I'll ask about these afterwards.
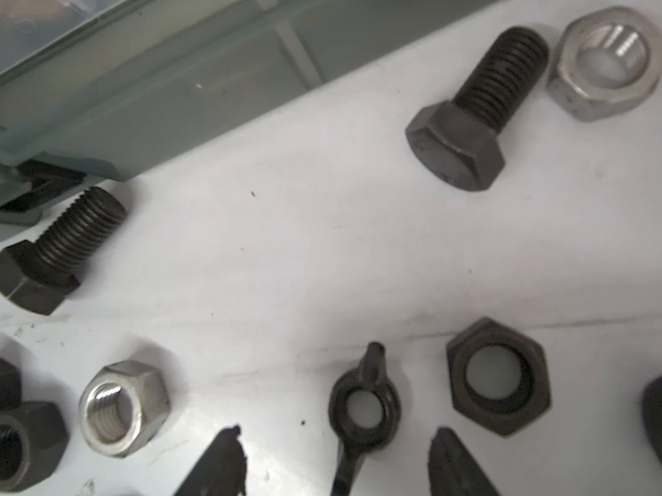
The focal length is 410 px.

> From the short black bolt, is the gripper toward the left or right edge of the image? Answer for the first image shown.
right
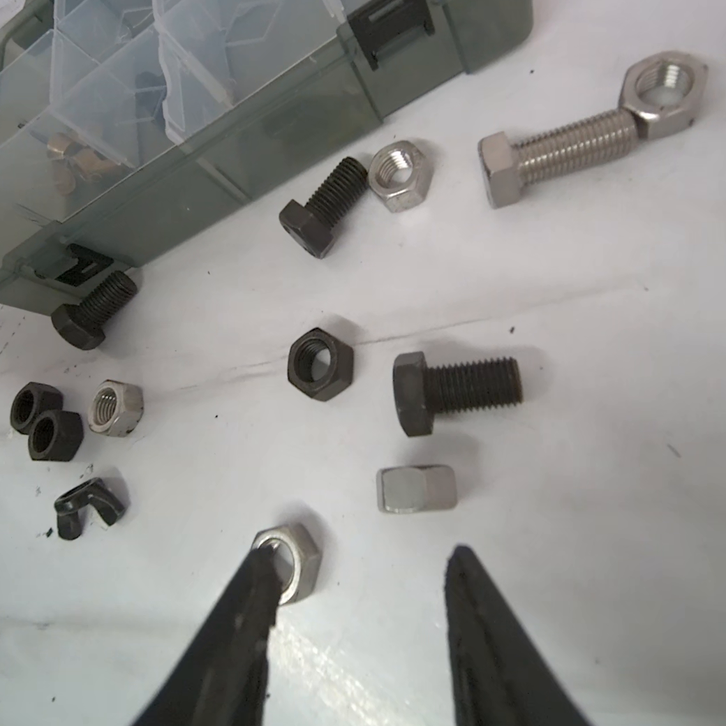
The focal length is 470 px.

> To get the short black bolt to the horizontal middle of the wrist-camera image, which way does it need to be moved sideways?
left
